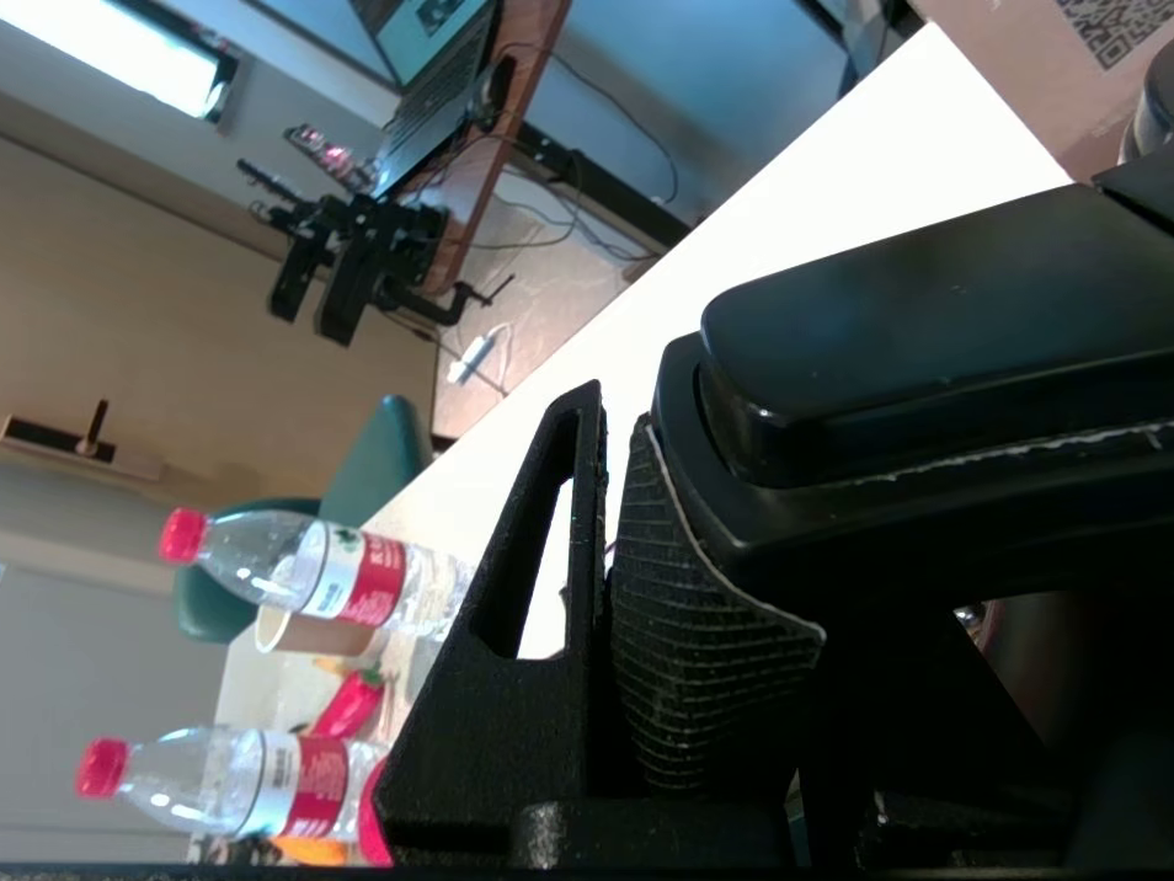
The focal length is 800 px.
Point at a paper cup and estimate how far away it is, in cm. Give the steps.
Location: (292, 631)
Edge pixels: (255, 627), (370, 648)
Size in the image = √((370 − 255)² + (648 − 627)²) = 117 px
True size ≈ 9.8 cm
Distance = focal length × true size / size in the image = 800 × 9.8 / 117 = 67.0 cm
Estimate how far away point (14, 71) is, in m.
2.463
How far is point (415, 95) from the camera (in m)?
1.294
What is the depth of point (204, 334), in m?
2.491
